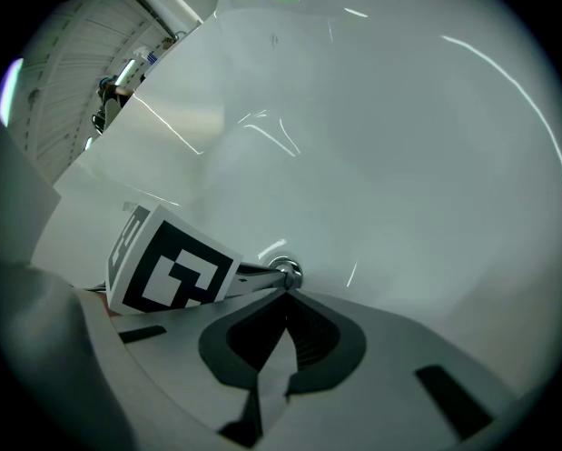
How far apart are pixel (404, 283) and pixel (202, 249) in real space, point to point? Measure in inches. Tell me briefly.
distance from pixel (404, 283) to pixel (202, 249) is roughly 7.8 in
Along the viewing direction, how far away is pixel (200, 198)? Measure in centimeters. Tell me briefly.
Measured from the camera, pixel (200, 198) is 44.4 cm away.
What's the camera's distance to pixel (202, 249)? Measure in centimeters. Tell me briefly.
Along the camera's viewing axis, pixel (202, 249) is 8.1 cm out.
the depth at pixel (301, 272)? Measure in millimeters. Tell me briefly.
The depth of pixel (301, 272) is 204 mm.
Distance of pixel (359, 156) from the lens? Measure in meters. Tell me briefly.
The estimated depth of pixel (359, 156) from the camera is 0.163 m.
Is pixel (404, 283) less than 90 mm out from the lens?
Nope.
